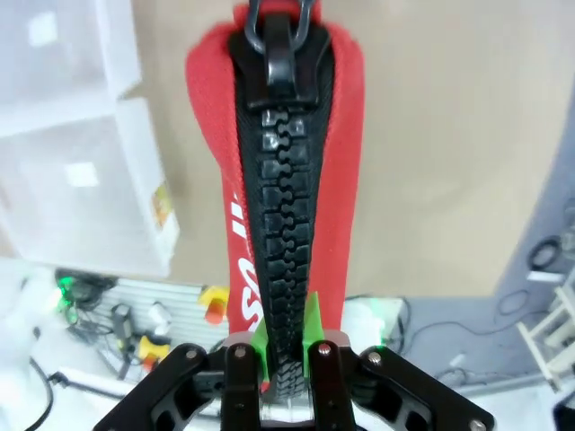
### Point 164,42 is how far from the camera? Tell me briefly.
It's 279mm away.

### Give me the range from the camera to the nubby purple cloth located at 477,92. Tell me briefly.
The camera can't see the nubby purple cloth from here.

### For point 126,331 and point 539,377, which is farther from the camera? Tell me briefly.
The more distant is point 539,377.

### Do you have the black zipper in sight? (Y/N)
Y

